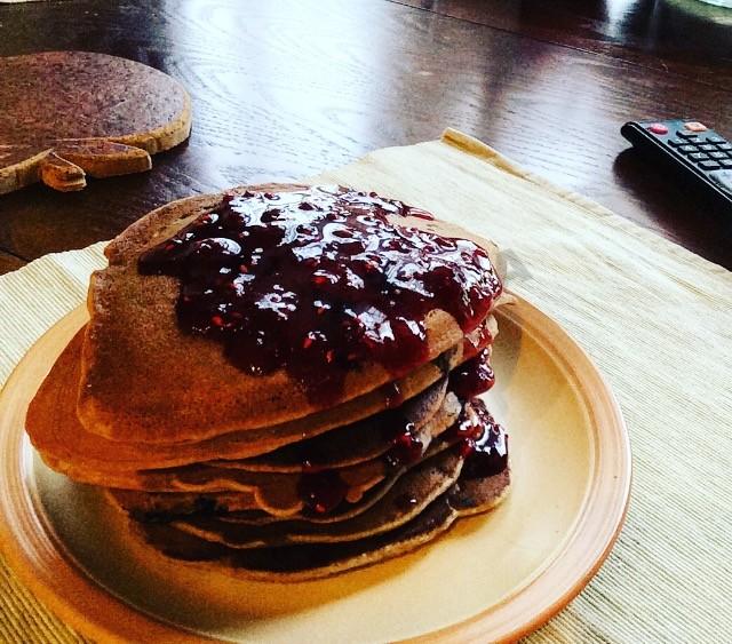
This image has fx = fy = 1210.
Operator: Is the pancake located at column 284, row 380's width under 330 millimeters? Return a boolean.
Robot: true
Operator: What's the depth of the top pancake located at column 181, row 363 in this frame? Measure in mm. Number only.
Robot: 419
